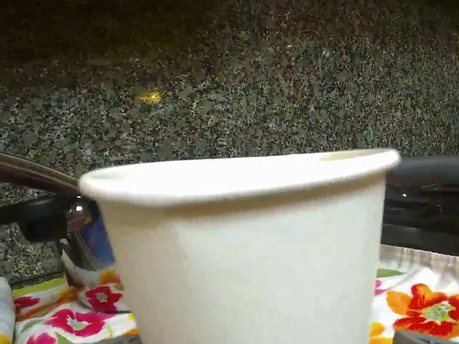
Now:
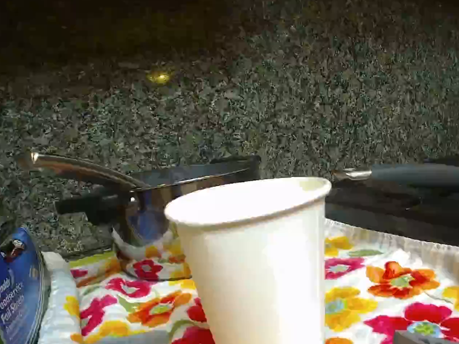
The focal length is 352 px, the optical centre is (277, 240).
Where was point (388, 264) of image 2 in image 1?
[416, 288]
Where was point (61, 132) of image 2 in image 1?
[20, 136]
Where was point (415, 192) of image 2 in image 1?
[430, 200]
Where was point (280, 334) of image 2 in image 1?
out of view
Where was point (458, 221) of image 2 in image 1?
out of view
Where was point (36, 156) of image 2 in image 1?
out of view
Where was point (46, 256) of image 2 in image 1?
out of view
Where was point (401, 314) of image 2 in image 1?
out of view
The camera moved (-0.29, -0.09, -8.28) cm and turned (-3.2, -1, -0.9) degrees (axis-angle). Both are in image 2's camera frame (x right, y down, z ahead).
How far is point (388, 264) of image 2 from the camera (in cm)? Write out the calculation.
Same point in image 1: (416, 288)
Lens distortion: small
Corrected for the turn = (416, 288) rotated by (3.2, 1, 0.9) degrees = (422, 271)
Parallax in x = 422 − 388 = 34 px
Pixels from centre = 422 − 277 = 145 px
Depth = (focal length × move right − pixels from centre × move ahead) ÷ parallax = (352 × (-0.29) − 145 × (-8.28)) ÷ 34 = (-102.08 − (-1200.6)) ÷ 34 = 1098.52 ÷ 34 = 32.3 cm
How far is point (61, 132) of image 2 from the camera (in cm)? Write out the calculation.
Same point in image 1: (20, 136)
Lens distortion: too large to triangulate
Depth by eye ≈ 51.0 cm
